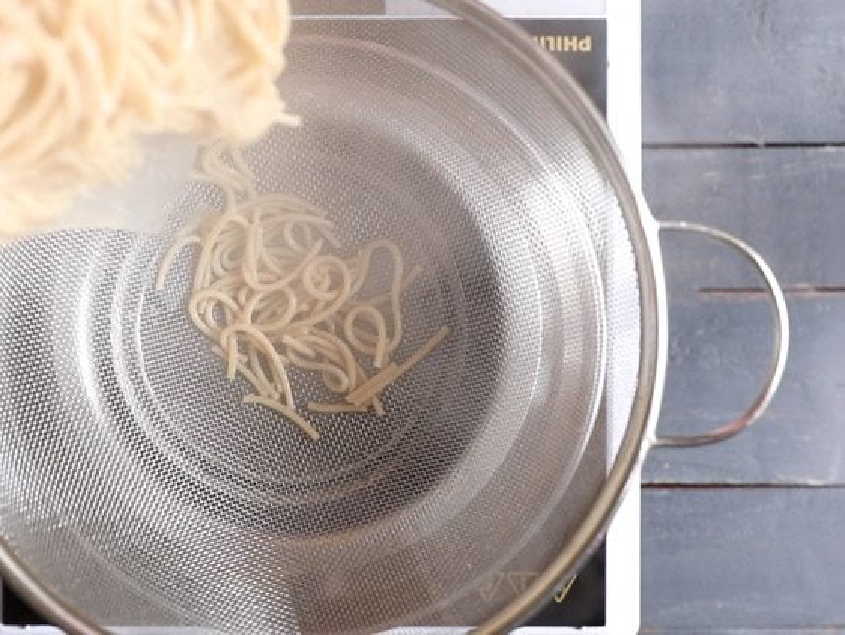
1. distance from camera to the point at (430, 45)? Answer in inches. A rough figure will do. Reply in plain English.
The point at (430, 45) lies at roughly 25 inches from the camera.
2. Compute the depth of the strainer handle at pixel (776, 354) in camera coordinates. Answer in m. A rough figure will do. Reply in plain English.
The range from the camera to the strainer handle at pixel (776, 354) is 0.65 metres.
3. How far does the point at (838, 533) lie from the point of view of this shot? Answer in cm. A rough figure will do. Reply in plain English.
The point at (838, 533) lies at roughly 70 centimetres from the camera.
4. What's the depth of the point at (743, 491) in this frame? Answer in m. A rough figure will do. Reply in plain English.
Looking through the camera, the point at (743, 491) is about 0.70 metres away.
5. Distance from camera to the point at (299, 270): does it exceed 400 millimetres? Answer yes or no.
Yes
